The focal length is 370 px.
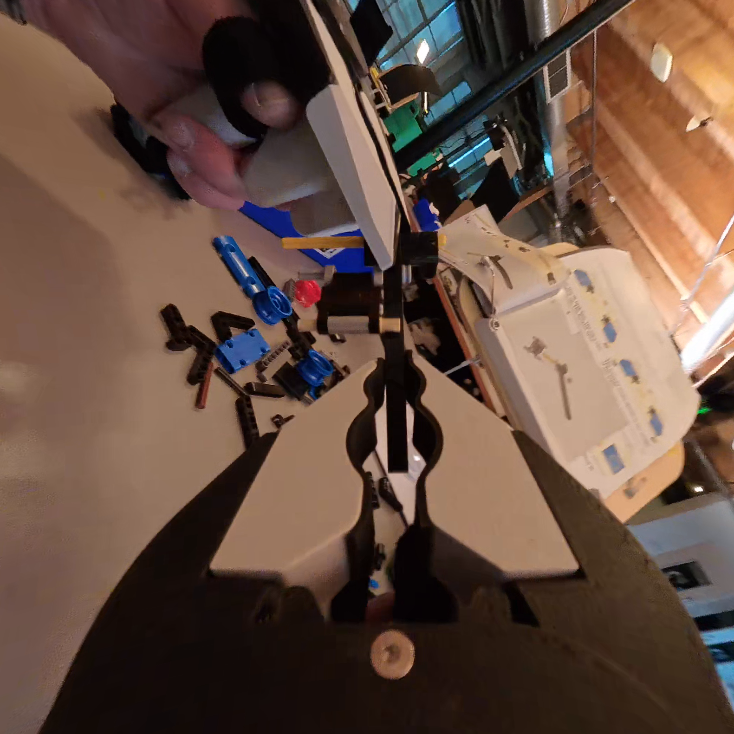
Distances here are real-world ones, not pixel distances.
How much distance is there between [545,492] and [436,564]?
27mm

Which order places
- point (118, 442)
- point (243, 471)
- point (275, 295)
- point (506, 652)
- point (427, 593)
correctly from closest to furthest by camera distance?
point (506, 652), point (243, 471), point (118, 442), point (427, 593), point (275, 295)

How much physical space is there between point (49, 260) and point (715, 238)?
5497 mm

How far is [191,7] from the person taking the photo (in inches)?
6.43

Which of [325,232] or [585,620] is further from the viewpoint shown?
[325,232]

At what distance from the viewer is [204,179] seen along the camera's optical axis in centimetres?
20.7

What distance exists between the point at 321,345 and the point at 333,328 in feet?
0.942

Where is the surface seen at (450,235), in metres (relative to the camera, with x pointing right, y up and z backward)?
(0.114, 0.173, -0.504)

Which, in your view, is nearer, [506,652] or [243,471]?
[506,652]

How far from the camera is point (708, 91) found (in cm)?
307.5

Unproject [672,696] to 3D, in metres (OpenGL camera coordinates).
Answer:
(0.040, -0.043, -0.043)

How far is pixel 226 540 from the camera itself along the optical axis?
0.068 meters

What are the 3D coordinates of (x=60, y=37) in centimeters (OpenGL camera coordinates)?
(-13.6, 14.7, -19.2)

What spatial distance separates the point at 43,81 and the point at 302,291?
0.231 m

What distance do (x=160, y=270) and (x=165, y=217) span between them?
58mm

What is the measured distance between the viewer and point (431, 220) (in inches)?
94.27

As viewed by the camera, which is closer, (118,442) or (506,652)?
(506,652)

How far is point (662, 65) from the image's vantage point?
3.408 metres

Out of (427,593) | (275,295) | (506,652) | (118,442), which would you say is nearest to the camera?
(506,652)

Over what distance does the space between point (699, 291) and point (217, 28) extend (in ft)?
20.122

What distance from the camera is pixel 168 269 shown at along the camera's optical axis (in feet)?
0.961

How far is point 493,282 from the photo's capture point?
412 mm

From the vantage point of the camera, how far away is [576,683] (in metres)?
0.042
